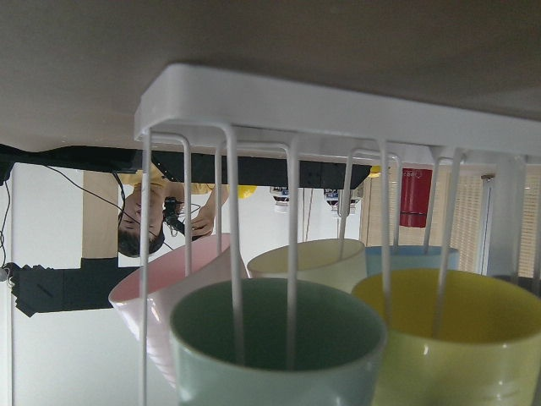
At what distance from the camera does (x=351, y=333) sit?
0.502 ft

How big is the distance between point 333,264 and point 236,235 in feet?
0.31

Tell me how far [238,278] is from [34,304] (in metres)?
1.16

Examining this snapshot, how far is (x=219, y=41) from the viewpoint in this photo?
86 mm

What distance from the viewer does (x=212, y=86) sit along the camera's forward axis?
107 millimetres

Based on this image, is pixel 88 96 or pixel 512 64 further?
pixel 88 96

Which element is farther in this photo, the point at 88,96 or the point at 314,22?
the point at 88,96

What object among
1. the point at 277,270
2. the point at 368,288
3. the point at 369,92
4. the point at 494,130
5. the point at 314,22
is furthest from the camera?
the point at 277,270

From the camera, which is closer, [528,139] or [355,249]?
[528,139]

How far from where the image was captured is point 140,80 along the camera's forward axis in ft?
0.43

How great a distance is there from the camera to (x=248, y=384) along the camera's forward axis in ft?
0.34

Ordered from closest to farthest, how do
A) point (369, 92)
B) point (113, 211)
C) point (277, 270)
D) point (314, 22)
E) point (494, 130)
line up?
point (314, 22)
point (369, 92)
point (494, 130)
point (277, 270)
point (113, 211)

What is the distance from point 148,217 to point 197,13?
0.388ft

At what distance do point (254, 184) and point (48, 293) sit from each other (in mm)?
784

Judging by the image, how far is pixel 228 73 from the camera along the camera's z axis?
0.11 metres

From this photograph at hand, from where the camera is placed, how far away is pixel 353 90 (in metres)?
0.12

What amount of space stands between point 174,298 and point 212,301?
0.04 meters

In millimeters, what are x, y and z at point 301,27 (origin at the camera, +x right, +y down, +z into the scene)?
(6, -34, 76)

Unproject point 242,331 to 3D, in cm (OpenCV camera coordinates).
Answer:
(-1.1, 4.8, 15.0)

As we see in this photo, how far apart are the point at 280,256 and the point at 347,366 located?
160mm

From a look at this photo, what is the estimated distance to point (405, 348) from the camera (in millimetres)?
137

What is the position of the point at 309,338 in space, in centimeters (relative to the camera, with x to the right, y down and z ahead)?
(1.6, 5.7, 16.7)

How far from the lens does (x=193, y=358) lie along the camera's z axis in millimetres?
110
